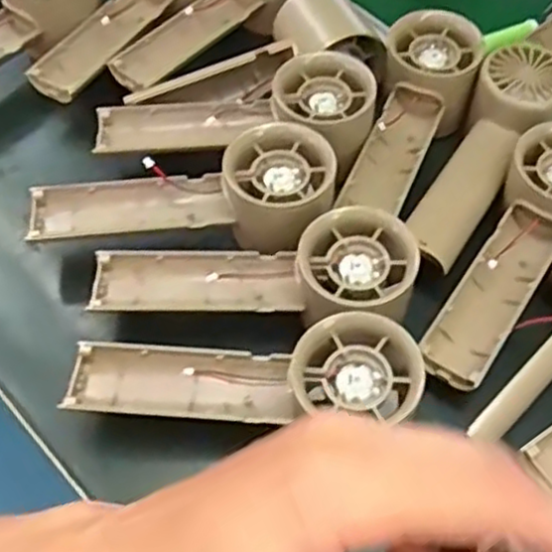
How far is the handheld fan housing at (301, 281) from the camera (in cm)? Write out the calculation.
Edge pixels: (95, 277), (420, 260)
Actual size ~ 15.6 cm
Apparent size = sqrt((420 - 95)**2 + (277 - 260)**2) = 325 px
Focal length ~ 720 px
Depth = focal length * actual size / apparent size = 720 * 15.6 / 325 = 34.6 cm
